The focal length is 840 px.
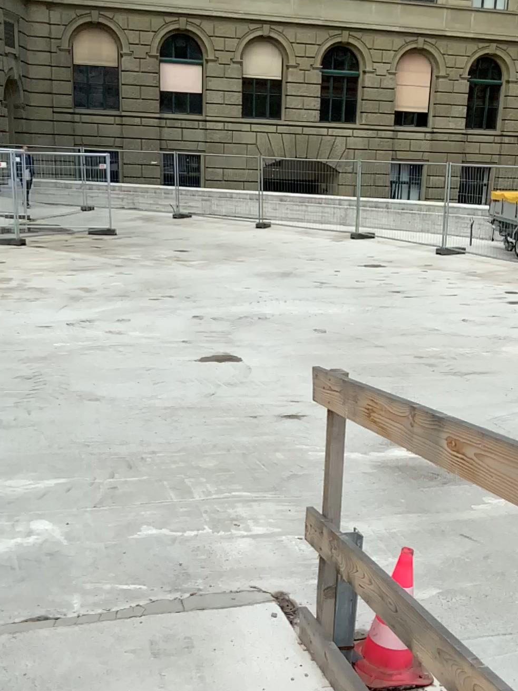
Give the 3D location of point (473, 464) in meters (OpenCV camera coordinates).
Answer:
(0.47, 0.26, 1.81)

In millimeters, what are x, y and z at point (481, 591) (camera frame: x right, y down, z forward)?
(988, 1093, 3621)

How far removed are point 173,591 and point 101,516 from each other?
952 millimetres

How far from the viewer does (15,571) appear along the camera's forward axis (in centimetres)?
374

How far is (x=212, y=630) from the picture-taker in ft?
10.4

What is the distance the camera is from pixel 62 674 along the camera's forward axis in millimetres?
2867

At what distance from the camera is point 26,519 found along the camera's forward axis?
4322 millimetres

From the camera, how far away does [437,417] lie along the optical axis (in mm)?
2005

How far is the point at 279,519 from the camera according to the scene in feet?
14.3

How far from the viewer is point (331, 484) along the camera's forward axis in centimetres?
301

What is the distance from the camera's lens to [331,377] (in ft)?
9.26

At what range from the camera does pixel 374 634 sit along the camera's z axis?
10.1ft

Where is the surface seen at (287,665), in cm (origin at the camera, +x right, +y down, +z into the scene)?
(10, 114, 290)
